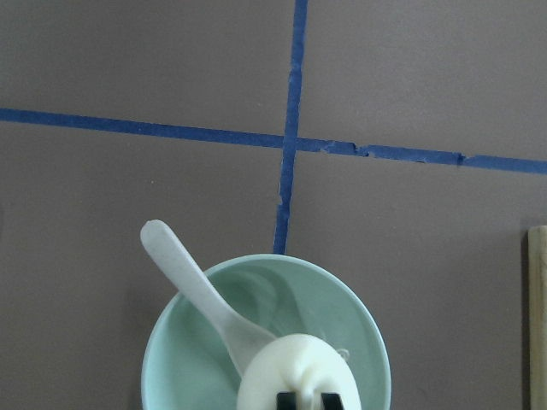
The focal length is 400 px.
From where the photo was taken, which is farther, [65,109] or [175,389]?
[65,109]

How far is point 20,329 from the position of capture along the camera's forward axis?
0.277 metres

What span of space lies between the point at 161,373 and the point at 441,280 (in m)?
0.196

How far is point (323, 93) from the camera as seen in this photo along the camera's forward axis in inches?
11.93

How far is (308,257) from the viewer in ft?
0.930

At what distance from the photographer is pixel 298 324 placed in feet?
0.867

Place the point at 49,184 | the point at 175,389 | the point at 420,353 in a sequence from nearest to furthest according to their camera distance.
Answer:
1. the point at 175,389
2. the point at 420,353
3. the point at 49,184

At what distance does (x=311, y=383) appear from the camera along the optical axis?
167 millimetres

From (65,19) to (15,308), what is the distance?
226 millimetres

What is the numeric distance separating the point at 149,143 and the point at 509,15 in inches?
11.83

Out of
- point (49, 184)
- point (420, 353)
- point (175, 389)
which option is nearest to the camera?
point (175, 389)

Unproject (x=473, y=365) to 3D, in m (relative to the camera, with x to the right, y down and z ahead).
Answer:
(0.136, 0.111, 0.271)

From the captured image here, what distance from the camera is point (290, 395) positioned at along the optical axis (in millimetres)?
162

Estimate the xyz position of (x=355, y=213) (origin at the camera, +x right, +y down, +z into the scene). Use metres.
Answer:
(0.059, 0.008, 0.288)

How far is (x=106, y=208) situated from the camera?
290mm

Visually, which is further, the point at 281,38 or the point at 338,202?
the point at 281,38

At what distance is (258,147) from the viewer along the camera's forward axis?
11.69 inches

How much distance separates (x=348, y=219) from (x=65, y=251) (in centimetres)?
20.6

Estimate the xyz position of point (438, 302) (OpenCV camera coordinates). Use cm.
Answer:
(11.5, 7.0, 27.8)

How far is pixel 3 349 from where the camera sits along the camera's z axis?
0.275 m

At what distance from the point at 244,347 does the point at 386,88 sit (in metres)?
0.214

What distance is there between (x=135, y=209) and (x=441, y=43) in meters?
0.267
